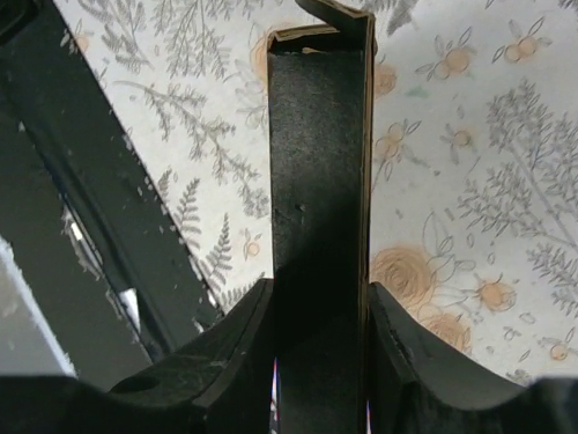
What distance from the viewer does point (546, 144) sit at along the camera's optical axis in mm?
262

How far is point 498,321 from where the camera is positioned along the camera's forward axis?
0.907 feet

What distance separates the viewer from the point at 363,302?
0.411ft

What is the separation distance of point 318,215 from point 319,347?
1.41 inches

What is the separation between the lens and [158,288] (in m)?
0.333

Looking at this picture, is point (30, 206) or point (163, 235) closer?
point (163, 235)

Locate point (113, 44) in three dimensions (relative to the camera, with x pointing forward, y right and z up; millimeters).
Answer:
(327, -111, 110)

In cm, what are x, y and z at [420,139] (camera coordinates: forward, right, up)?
(28.0, 7.5, 4.4)

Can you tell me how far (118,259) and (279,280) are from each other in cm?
23.4

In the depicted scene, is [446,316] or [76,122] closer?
[446,316]

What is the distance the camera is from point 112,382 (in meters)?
0.346

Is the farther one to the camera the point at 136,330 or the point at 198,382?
the point at 136,330

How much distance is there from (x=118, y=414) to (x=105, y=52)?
0.330m

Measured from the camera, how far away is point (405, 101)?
281mm

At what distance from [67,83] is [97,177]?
6.4 cm

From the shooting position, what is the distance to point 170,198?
0.326 m

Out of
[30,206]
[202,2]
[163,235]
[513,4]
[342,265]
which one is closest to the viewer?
[342,265]

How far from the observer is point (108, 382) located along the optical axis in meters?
0.347

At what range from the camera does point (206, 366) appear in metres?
0.082

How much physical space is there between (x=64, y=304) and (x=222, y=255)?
122 mm

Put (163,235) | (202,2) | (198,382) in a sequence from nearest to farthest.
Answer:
(198,382) → (202,2) → (163,235)

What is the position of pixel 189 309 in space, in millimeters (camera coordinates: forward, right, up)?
(329, -64, -60)

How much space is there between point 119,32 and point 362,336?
0.904ft
